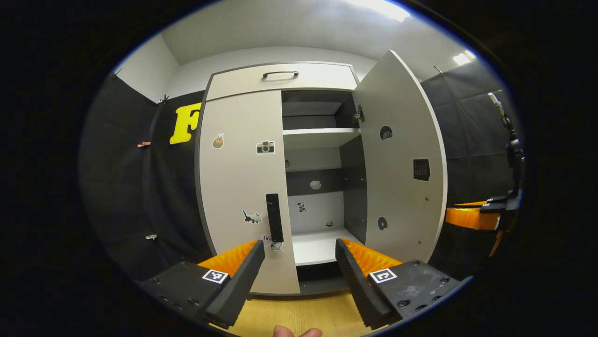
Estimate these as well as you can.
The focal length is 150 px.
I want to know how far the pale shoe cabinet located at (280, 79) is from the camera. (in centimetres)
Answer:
Roughly 39.0 centimetres
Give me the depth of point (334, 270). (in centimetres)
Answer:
Roughly 54.3 centimetres
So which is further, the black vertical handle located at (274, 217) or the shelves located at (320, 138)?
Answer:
The shelves
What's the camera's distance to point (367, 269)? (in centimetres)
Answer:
Roughly 7.6 centimetres
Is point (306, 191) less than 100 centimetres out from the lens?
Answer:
Yes
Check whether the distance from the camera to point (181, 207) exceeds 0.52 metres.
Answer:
Yes
